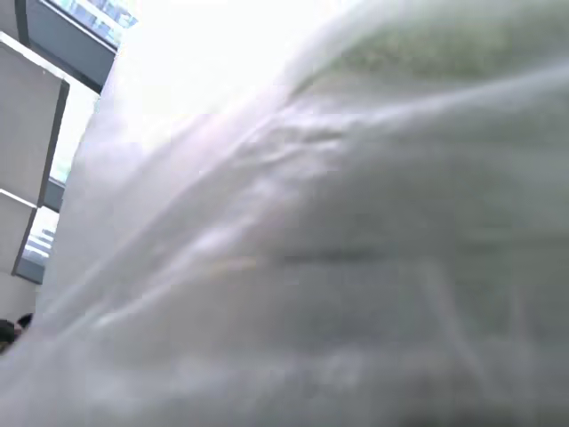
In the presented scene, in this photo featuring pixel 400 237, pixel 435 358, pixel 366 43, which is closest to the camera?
pixel 435 358

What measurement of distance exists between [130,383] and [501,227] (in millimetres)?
102

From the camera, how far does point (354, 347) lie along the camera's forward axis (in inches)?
2.98

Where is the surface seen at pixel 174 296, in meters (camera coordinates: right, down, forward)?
(-0.031, 0.024, 0.103)

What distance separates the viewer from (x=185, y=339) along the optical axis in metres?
0.09

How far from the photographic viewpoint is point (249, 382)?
79mm

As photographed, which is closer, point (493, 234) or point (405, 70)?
point (493, 234)

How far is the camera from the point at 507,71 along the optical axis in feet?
0.42

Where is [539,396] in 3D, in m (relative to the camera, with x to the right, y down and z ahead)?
(0.049, 0.034, 0.066)

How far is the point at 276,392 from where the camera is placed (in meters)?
0.08

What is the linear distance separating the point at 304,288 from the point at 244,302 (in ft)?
0.07

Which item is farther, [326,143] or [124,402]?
[326,143]

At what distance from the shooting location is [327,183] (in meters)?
0.13

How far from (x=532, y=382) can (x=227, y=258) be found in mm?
87

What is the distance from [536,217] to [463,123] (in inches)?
1.90

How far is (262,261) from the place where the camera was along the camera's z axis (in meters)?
0.11

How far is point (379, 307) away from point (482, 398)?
2.5cm

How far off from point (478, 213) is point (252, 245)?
69mm

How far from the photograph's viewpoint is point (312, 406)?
0.07 metres

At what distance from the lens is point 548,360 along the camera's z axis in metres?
0.07

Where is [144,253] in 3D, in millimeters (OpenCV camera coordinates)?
(-48, 14, 123)

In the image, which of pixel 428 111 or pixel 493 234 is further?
pixel 428 111

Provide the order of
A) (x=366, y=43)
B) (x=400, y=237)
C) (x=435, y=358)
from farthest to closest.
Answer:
(x=366, y=43) > (x=400, y=237) > (x=435, y=358)
